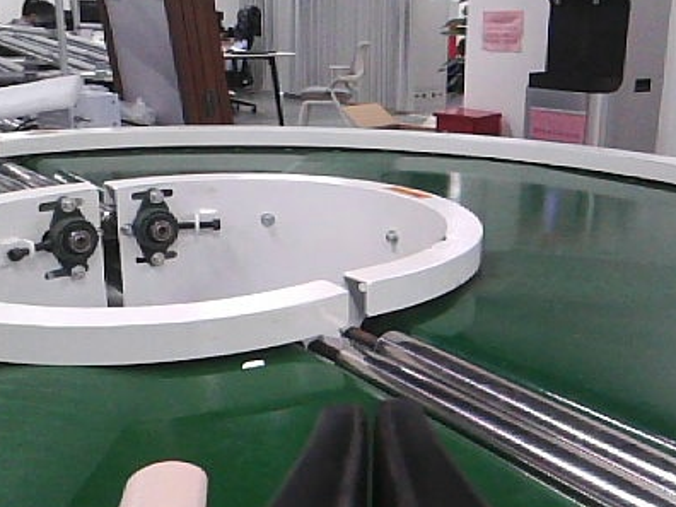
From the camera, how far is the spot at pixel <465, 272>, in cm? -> 82.0 centimetres
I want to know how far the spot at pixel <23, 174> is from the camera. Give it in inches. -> 55.2 inches
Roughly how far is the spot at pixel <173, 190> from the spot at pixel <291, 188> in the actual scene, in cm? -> 16.1 centimetres
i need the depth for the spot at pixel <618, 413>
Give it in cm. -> 57.3 centimetres
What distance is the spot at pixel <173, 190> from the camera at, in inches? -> 45.9 inches
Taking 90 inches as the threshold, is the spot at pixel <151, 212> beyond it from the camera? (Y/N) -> N
